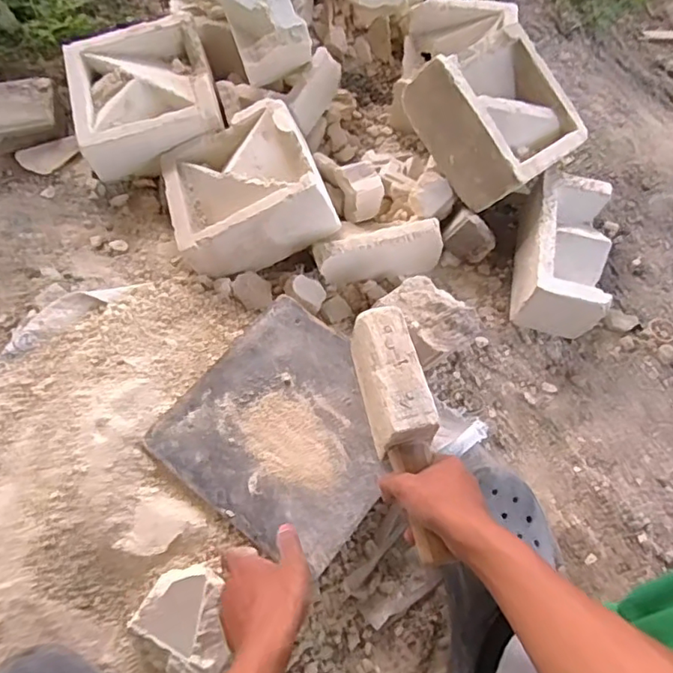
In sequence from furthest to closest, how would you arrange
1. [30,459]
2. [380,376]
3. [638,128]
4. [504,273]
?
[638,128], [504,273], [30,459], [380,376]

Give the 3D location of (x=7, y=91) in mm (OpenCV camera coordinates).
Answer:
(-486, -362, 855)

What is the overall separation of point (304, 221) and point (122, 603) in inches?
18.72

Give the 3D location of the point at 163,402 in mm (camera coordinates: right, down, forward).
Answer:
(-197, 76, 660)

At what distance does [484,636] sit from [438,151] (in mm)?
592

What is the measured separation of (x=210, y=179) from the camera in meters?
0.789

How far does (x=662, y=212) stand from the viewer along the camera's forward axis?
0.872 meters

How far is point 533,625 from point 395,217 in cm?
58.6

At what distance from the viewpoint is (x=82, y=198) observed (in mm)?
847

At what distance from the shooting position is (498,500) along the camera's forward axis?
2.029 ft

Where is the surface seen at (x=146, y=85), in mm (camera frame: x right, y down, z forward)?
(-269, -356, 819)

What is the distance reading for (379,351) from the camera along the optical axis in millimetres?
576

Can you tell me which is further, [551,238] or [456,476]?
[551,238]

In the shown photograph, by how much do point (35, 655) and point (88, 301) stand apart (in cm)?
40.5

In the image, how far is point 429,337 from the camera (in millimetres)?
690

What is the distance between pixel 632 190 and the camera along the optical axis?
880 mm

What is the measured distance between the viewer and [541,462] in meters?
0.713

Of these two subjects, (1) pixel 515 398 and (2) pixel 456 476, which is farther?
(1) pixel 515 398

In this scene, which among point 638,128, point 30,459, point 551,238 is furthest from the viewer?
point 638,128

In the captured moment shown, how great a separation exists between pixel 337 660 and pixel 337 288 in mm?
447

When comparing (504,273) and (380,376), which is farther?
(504,273)

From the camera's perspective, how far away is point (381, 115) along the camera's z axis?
0.973m

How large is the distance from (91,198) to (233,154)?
0.726 feet
